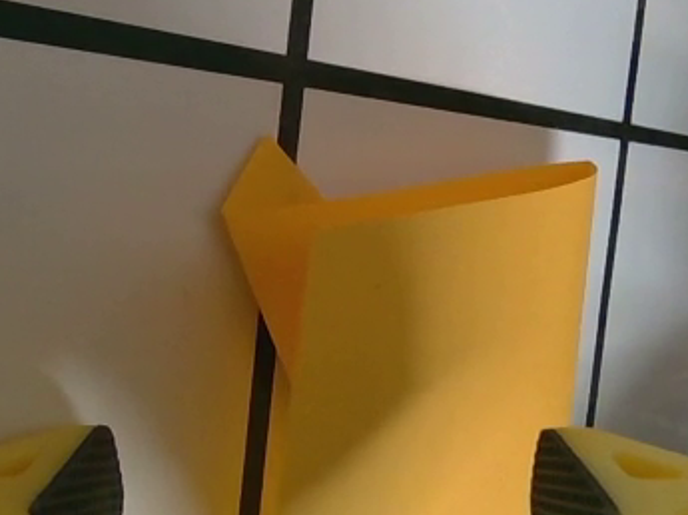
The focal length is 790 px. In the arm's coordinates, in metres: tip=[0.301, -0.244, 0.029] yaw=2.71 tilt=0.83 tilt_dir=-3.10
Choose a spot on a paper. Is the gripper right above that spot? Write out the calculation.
Paper: pixel (429, 352)
Where the gripper would land: (307, 452)
Gap right in the picture ≈ 0.022 m
Gap up in the picture ≈ 0.007 m
Picture right, in the arm's axes = (cos(yaw), sin(yaw)) = (cos(2.71), sin(2.71)) = (-0.908, 0.418)
Picture up, in the arm's axes = (-sin(yaw), cos(yaw)) = (-0.418, -0.908)
Move = gap right × picture right + gap up × picture up = 0.022 × (-0.908, 0.418) + 0.007 × (-0.418, -0.908) = (-0.023, 0.003) m
Target = tip + move = (0.301, -0.244) + (-0.023, 0.003) = (0.278, -0.241) m
Length of the move = √((-0.023)² + 0.003²) = 0.023 m
Lined up (within 0.02 m)? 0.023 ≥ 0.02, so no
